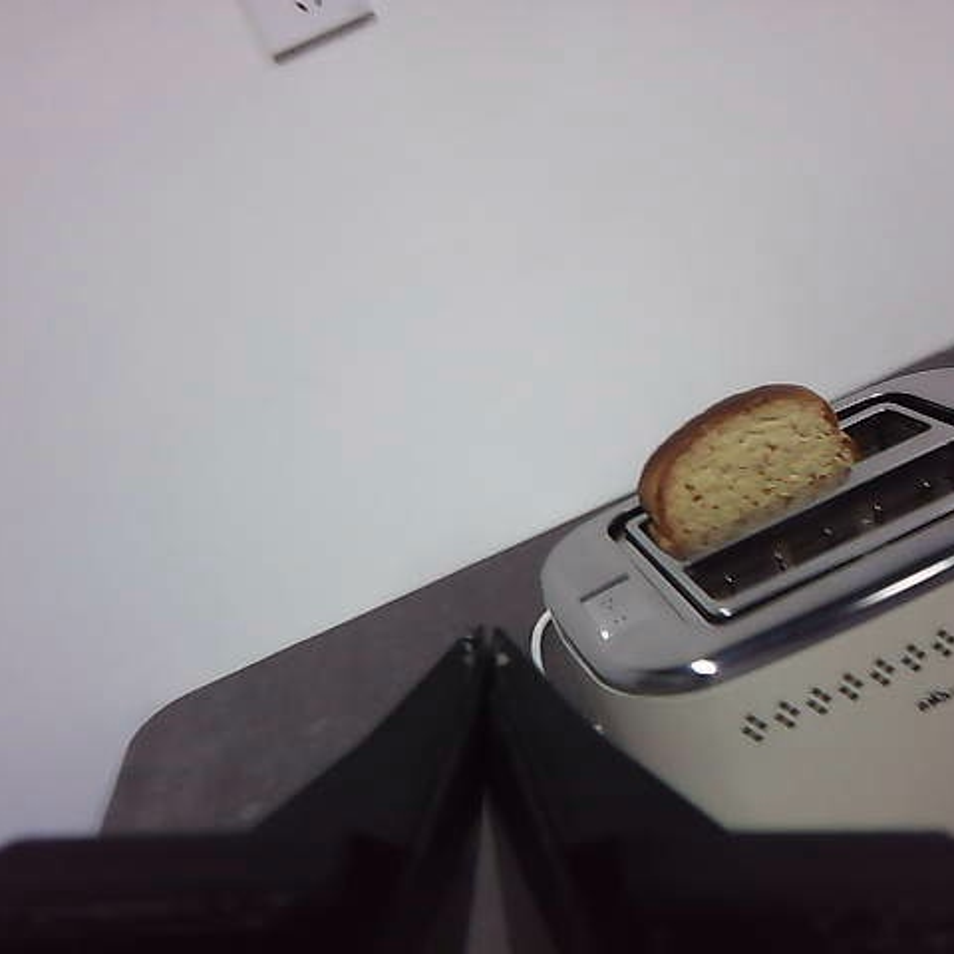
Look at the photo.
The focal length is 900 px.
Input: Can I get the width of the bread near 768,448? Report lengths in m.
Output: 0.060 m.
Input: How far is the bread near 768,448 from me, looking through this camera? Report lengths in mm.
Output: 427 mm.
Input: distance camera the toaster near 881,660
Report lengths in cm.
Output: 35.0 cm.
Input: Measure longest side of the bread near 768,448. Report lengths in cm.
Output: 10.0 cm.
